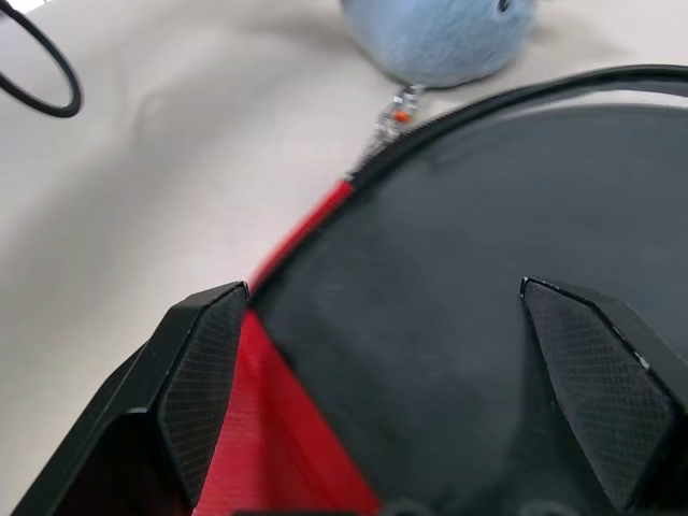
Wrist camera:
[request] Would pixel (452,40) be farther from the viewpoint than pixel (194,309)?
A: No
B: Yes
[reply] B
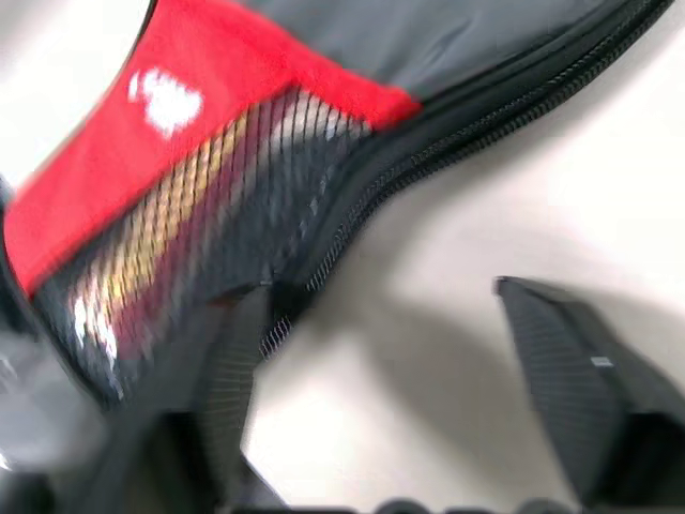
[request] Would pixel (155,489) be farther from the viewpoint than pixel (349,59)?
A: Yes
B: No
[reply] B
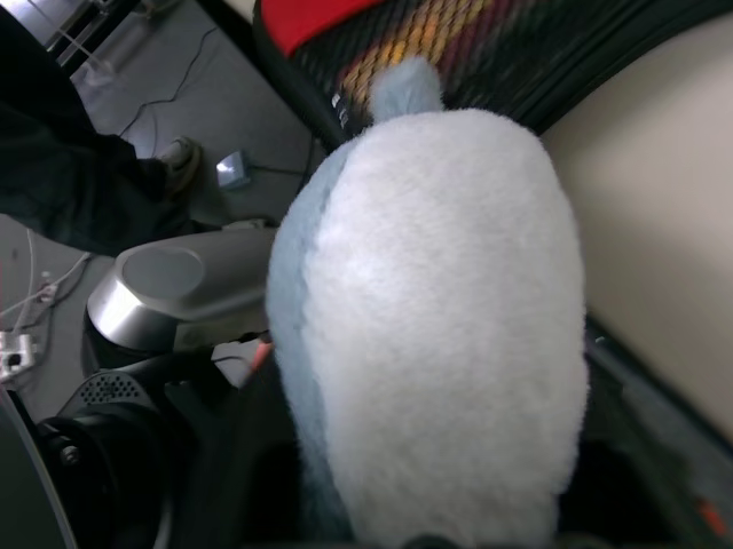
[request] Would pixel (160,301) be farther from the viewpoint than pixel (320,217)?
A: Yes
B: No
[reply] A
